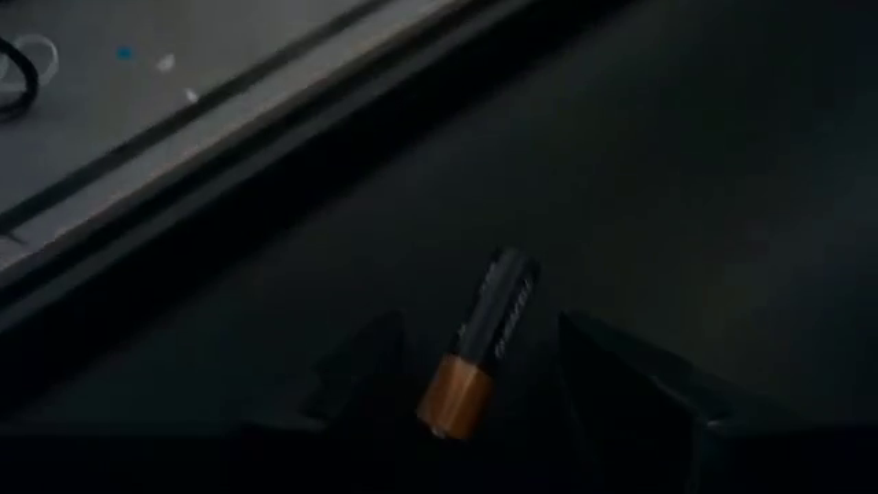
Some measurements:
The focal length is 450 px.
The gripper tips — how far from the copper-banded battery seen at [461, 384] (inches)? 0.6in
